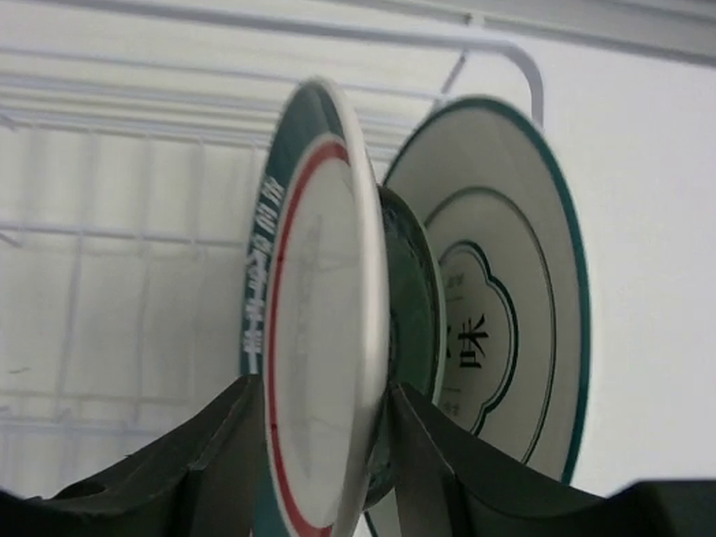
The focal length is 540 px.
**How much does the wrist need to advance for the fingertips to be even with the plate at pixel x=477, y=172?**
3.5 inches

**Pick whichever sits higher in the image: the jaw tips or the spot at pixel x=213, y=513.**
the jaw tips

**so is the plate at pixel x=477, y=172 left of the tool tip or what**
no

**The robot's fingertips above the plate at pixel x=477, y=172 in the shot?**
no

